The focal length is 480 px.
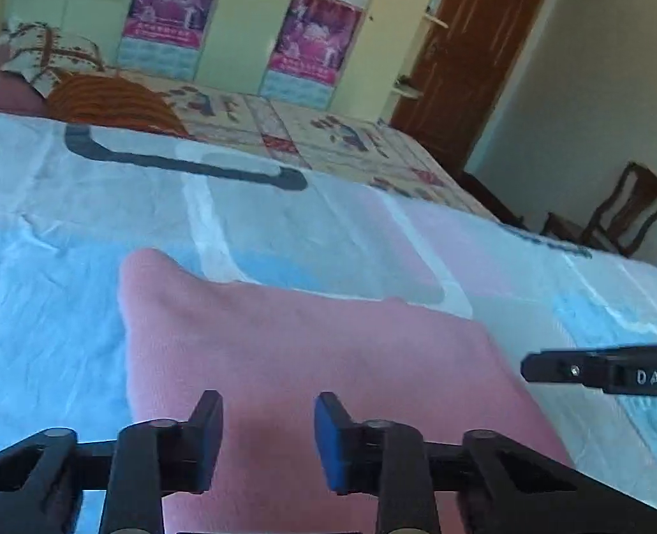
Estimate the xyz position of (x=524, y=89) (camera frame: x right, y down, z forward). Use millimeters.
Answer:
(1482, -1318, 3207)

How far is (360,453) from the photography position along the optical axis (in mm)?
100

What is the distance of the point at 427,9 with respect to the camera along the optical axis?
2.494m

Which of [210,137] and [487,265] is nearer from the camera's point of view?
[487,265]

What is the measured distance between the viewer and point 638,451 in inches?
13.22

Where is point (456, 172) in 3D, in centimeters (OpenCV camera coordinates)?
(99.9, -73.1, 359.4)

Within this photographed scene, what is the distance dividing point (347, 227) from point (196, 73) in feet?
6.288

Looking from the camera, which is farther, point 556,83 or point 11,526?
point 556,83

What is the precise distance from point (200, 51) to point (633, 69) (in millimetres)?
2567

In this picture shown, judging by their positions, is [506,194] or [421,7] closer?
[421,7]

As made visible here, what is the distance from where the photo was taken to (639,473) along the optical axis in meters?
0.312

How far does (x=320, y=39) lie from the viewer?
217.7 centimetres

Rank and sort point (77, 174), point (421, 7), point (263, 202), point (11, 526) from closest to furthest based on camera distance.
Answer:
point (11, 526), point (77, 174), point (263, 202), point (421, 7)

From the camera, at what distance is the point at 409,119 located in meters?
3.134

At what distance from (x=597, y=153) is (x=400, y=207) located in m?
2.804

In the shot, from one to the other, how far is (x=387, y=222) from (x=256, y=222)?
152 millimetres

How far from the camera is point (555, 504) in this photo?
2.62 inches

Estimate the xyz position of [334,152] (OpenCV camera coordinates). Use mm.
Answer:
(24, -376, 1549)

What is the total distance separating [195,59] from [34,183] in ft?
6.427

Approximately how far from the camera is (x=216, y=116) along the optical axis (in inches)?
56.32

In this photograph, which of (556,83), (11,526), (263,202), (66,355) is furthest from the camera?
(556,83)

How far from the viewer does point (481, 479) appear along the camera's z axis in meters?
0.079

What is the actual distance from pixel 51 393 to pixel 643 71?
10.766 ft
